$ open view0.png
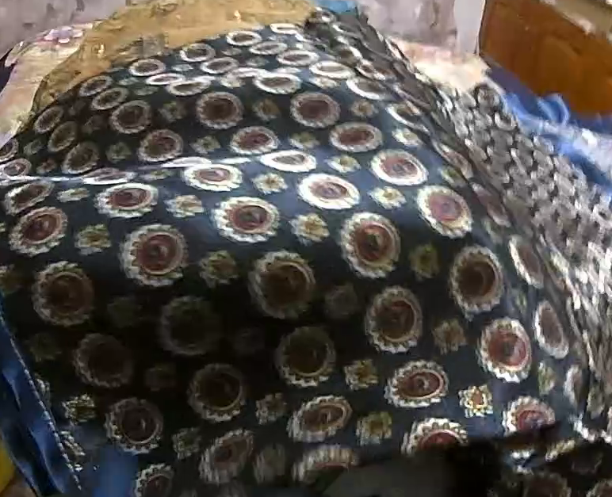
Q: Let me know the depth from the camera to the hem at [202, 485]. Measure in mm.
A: Approximately 102 mm.
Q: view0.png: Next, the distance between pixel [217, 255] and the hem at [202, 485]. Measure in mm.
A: Approximately 53 mm.
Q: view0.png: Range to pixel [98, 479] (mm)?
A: Approximately 84 mm.
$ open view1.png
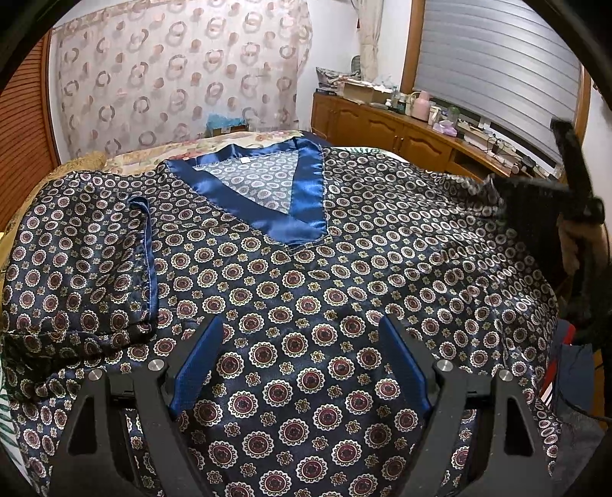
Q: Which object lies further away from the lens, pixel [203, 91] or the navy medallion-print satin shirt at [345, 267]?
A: Pixel [203, 91].
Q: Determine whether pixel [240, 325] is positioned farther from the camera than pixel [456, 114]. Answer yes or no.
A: No.
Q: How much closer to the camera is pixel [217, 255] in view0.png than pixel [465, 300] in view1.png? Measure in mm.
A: 67 mm.
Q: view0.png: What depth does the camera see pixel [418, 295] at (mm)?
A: Approximately 111 mm.
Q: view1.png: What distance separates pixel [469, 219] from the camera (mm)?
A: Approximately 272 mm.
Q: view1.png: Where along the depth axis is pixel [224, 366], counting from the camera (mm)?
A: Approximately 119 mm.
